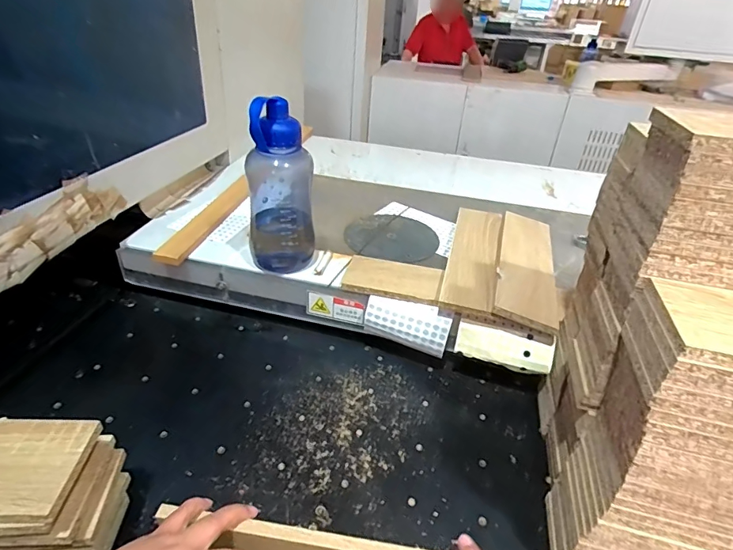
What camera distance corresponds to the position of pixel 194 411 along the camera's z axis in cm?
62.4

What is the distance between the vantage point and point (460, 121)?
2.337 m

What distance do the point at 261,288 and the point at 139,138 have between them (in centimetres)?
86.4

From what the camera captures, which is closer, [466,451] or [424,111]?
[466,451]

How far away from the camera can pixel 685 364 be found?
0.324 m

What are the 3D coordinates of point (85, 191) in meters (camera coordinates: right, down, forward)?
(-0.466, -0.138, 0.714)

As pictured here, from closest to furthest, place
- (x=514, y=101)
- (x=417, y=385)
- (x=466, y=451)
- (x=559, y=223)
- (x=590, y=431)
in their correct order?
(x=590, y=431)
(x=466, y=451)
(x=417, y=385)
(x=559, y=223)
(x=514, y=101)

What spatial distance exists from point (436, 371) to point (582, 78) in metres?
2.149

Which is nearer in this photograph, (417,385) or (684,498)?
(684,498)

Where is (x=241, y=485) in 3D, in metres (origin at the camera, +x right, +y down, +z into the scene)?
(-0.153, 0.256, 0.540)

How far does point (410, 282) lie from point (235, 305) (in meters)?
0.321

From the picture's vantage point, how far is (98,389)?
65.9 centimetres

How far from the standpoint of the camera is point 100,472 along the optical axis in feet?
1.430

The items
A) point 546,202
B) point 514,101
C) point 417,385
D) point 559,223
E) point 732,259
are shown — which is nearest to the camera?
point 732,259

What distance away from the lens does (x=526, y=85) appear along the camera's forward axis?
2332 mm

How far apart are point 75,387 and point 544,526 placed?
0.669 m

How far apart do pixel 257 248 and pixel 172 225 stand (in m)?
0.263

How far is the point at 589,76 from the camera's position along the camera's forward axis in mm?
2202

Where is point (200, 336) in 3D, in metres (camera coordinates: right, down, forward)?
(-0.287, 0.106, 0.755)

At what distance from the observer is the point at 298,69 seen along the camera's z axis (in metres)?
1.395

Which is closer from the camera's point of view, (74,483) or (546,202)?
(74,483)

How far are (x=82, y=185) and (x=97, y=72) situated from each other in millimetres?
472

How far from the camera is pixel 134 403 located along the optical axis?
0.637 metres
